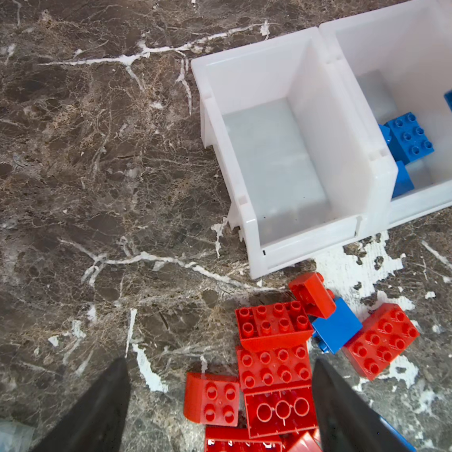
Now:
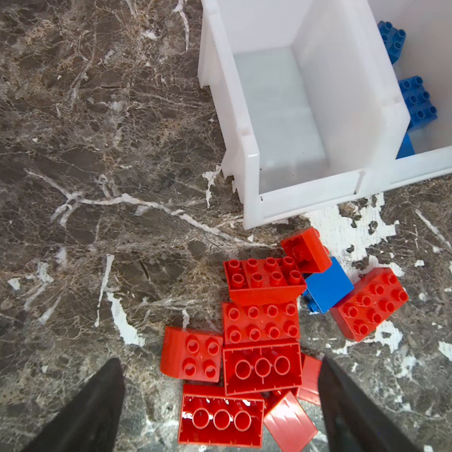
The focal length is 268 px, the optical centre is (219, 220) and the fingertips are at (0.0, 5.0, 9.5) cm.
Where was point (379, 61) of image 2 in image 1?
[363, 117]
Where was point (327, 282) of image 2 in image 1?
[333, 324]
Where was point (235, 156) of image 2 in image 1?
[237, 214]
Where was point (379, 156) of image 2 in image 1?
[373, 204]
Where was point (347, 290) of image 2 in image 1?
[356, 329]
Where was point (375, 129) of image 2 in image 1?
[366, 180]
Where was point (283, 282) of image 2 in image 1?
[290, 329]
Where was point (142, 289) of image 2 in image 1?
[163, 338]
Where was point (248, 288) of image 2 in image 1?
[258, 335]
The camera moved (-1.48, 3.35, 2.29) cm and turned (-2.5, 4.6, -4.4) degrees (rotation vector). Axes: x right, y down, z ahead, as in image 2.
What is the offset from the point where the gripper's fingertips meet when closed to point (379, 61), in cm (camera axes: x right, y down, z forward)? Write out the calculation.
In image 1: (363, 117)
Lens distortion: small
Without the rotation = (363, 117) rotated by (2.5, -4.6, 4.4) degrees = (346, 118)
Parallax in y = 118 − 61 = 57 px
Pixels from centre = 118 − 220 = -102 px
Depth = (focal length × move down − pixels from centre × move ahead) / parallax = (268 × 3.35 − (-102) × 2.29) / 57 = (897.8 − (-233.58)) / 57 = 1131.38 / 57 = 19.8 cm
Right of the camera ≈ 11.9 cm
Down from the camera ≈ -11.1 cm
From the fingertips = (right, down, depth) − fingertips = (11.9, -11.1, 19.8) − (0.0, 5.0, 9.5) = (11.9, -16.1, 10.3) cm
Between the fingers? no
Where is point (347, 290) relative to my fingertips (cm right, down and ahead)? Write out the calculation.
In image 1: (356, 329)
Lens distortion: small, but non-square pixels can throw off triangulation
Estimated depth ≈ 23.7 cm
Right of the camera ≈ 11.4 cm
Down from the camera ≈ 5.8 cm
From the fingertips = (right, down, depth) − fingertips = (11.4, 5.8, 23.7) − (0.0, 5.0, 9.5) = (11.4, 0.8, 14.2) cm
Between the fingers? no
